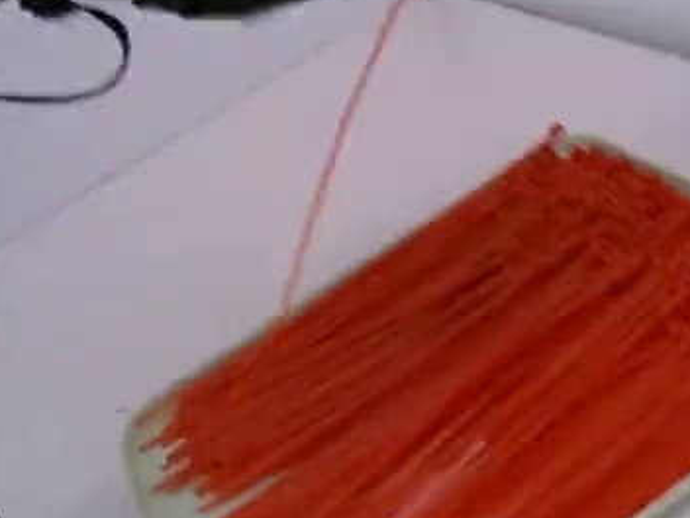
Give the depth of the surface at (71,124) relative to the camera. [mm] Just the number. 801
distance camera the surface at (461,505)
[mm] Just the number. 355
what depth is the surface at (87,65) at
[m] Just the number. 0.78
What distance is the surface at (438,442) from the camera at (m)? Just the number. 0.39
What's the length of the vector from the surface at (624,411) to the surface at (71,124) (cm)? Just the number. 64
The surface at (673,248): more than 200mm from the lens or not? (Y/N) Y.
